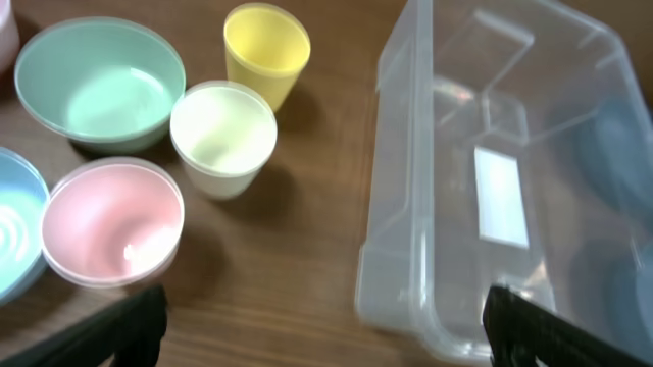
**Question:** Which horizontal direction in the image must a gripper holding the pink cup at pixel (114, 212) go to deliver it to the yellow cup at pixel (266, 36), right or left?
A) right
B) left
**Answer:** A) right

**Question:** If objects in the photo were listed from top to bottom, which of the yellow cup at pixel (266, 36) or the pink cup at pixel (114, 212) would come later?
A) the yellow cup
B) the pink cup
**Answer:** B) the pink cup

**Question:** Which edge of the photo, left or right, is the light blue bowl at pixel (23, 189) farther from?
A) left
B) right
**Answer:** B) right

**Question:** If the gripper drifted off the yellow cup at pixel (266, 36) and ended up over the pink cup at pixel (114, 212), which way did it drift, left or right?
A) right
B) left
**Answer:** B) left

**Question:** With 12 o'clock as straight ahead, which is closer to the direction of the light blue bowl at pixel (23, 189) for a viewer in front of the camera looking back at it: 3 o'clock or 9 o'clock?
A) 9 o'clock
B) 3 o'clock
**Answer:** B) 3 o'clock

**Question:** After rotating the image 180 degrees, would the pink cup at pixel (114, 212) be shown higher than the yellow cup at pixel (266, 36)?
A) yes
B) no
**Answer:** A) yes

